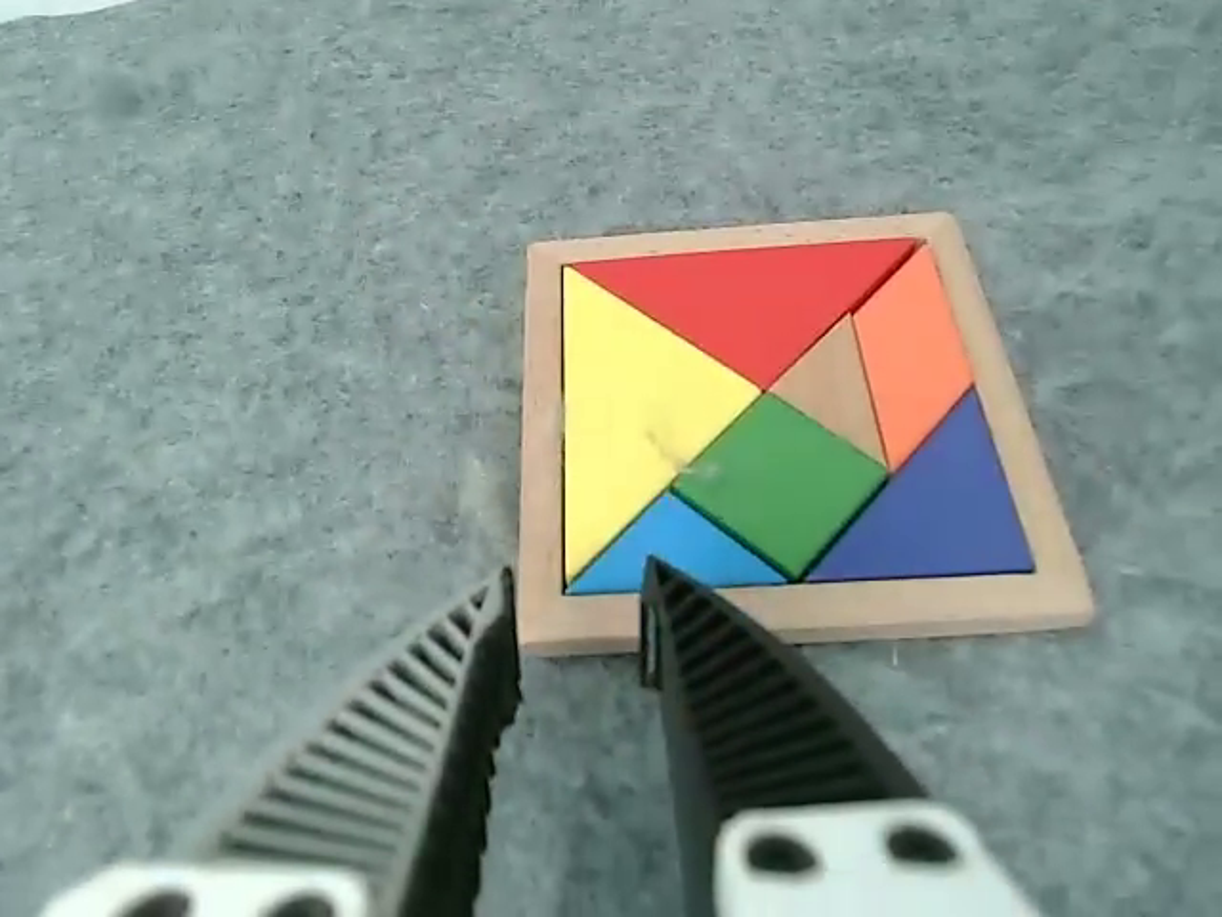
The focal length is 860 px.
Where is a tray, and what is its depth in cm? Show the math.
Pixel: (545, 421)
Opposite edges: (523, 449), (1028, 419)
Span in the image = √((1028 - 523)² + (449 - 419)²) = 506 px
Actual span ≈ 12.1 cm
Depth = focal length × actual span / span in the image = 860 × 12.1 / 506 = 20.6 cm
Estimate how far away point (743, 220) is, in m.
0.260
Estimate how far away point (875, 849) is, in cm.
7.4
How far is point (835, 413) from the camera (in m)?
0.209
